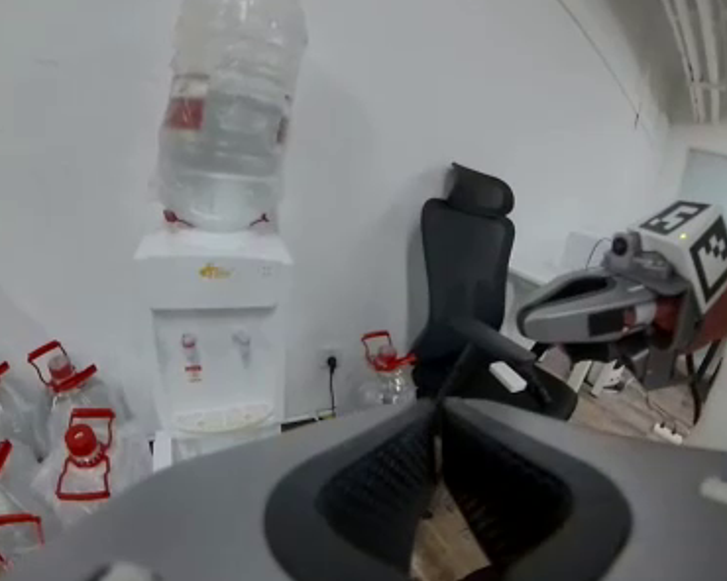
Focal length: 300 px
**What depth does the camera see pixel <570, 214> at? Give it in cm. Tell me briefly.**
Pixel <570, 214> has a depth from the camera of 134.4 cm.

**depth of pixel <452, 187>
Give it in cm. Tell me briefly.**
The camera is separated from pixel <452, 187> by 96.7 cm.

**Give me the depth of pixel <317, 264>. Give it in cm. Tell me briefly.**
Looking through the camera, pixel <317, 264> is about 93.7 cm away.

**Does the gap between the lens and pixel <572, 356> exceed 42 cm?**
no

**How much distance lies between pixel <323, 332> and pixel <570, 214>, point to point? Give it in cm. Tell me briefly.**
The Euclidean distance from pixel <323, 332> to pixel <570, 214> measures 142.0 cm.

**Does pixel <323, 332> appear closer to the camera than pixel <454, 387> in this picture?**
no

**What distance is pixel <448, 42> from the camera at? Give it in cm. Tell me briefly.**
Looking through the camera, pixel <448, 42> is about 78.8 cm away.

